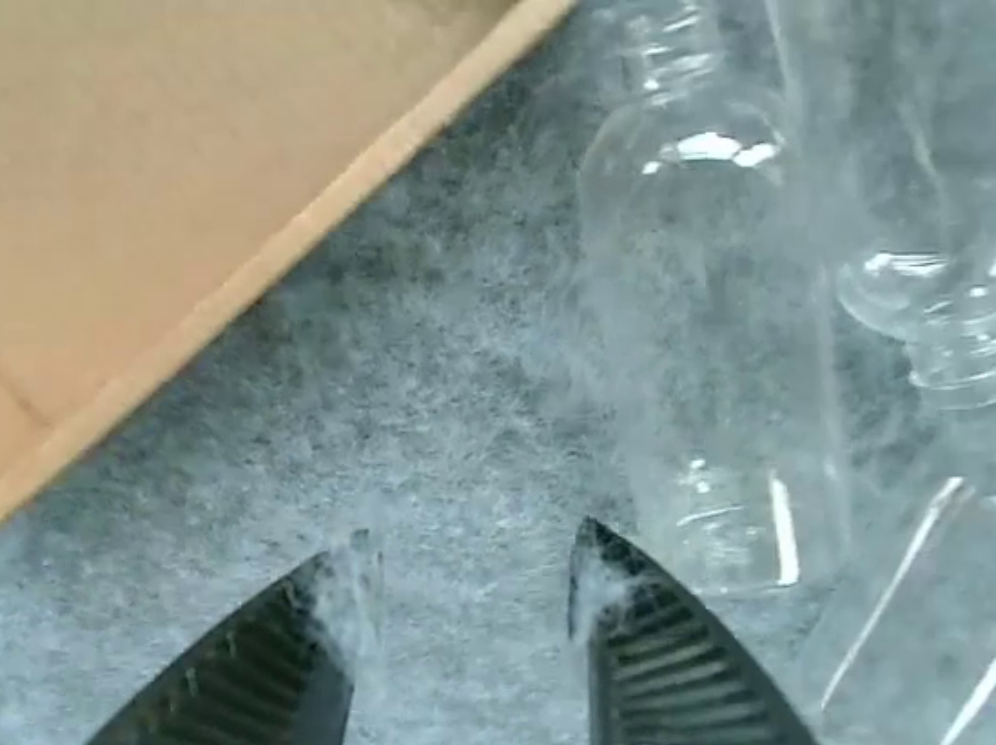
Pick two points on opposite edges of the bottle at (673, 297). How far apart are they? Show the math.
Real span ≈ 5.0 cm
Endpoints: (589, 311), (822, 275)
Span in the image = √((822 - 589)² + (311 - 275)²) = 236 px
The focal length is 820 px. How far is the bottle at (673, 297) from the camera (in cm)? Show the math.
Depth = focal length × real span / span in the image = 820 × 5.0 / 236 = 17.4 cm
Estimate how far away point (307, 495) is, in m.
0.191
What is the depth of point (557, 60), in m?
0.167
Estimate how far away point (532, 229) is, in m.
0.176
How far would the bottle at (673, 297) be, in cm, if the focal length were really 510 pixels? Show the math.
Depth = focal length × real span / span in the image = 510 × 5.0 / 236 = 10.8 cm
